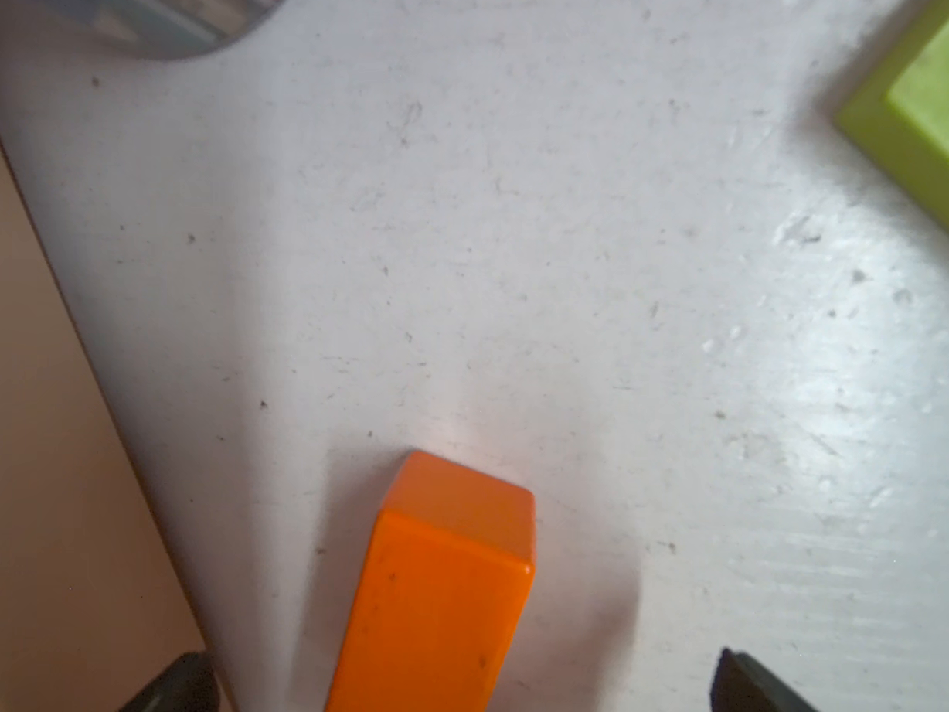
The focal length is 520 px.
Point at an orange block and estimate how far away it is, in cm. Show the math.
Location: (427, 632)
Opposite edges: (350, 611), (501, 666)
Size in the image = sqrt((501 - 350)^2 + (666 - 611)^2) = 161 px
Actual size: about 2.9 cm
Distance from the camera = focal length * actual size / size in the image = 520 * 2.9 / 161 = 9.4 cm
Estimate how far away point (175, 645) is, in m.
0.121
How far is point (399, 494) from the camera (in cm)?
9.6
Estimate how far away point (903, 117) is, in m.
0.079
